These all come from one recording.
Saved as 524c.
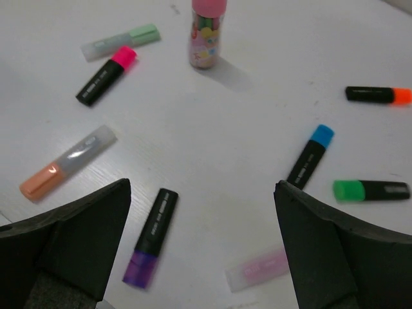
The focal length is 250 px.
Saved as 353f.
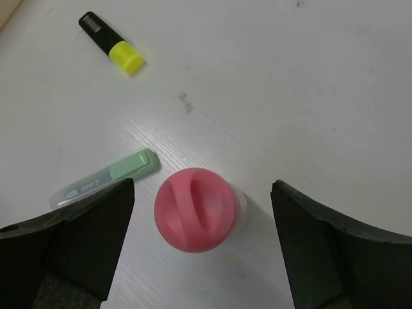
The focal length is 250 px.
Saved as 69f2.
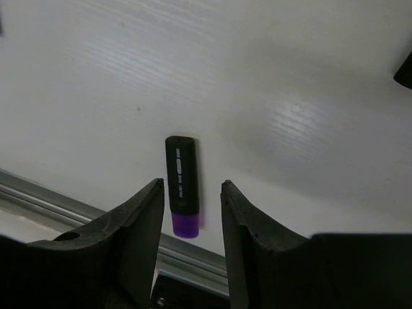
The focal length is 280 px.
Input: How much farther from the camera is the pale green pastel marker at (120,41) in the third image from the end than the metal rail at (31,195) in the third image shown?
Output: 2.0 inches
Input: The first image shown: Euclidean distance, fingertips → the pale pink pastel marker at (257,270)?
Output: 7.2 inches
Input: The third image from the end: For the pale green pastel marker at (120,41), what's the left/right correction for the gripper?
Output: 5.2 inches to the left
